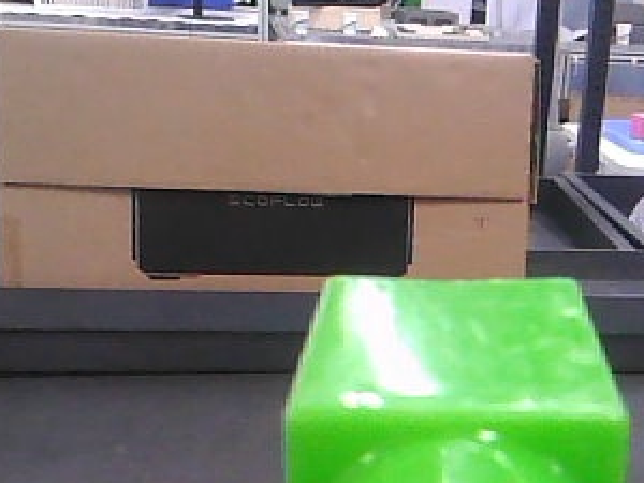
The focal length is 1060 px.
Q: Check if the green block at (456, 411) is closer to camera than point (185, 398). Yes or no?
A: Yes
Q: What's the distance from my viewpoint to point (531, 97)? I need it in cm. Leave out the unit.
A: 89.4
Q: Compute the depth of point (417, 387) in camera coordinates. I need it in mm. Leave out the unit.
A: 96
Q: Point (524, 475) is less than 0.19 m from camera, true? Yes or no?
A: Yes
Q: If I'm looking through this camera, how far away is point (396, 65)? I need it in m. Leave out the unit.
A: 0.884
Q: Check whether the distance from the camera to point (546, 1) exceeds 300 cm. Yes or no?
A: No
